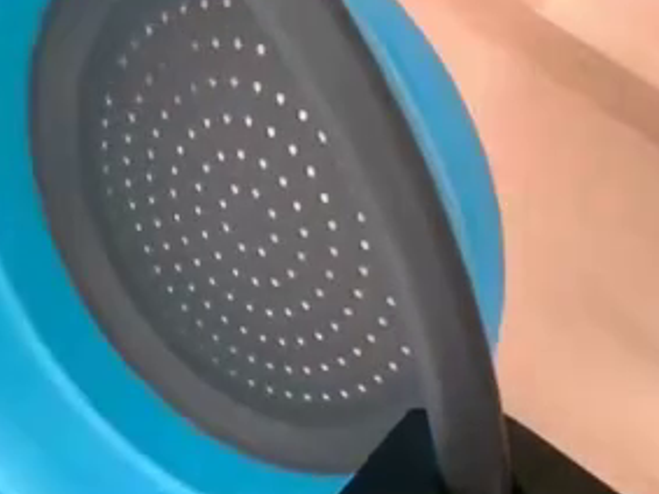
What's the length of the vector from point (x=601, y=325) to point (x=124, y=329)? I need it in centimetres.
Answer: approximately 15.7 centimetres
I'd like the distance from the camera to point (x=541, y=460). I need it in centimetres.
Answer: approximately 8.3 centimetres
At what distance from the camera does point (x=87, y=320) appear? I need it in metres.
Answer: approximately 0.185 metres
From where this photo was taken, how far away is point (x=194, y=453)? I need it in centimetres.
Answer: approximately 16.8 centimetres
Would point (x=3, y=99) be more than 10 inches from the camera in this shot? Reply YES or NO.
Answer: NO
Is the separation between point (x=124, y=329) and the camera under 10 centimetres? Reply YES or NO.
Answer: NO
